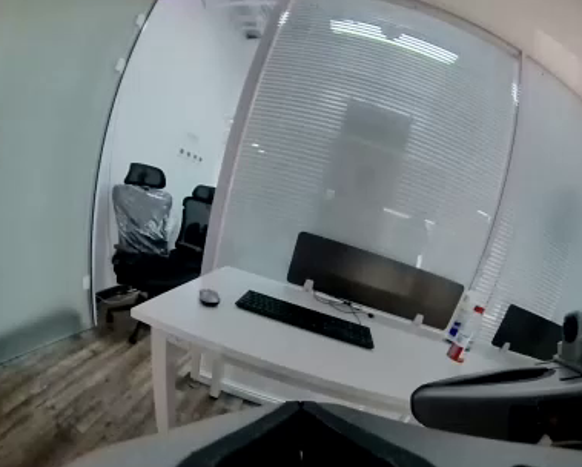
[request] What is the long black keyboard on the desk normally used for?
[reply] Typing on a computer
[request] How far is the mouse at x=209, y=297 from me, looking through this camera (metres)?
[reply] Its depth is about 0.650 m.
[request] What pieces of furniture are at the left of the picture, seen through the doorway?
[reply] Black office chairs
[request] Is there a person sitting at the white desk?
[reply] No, nobody is there.
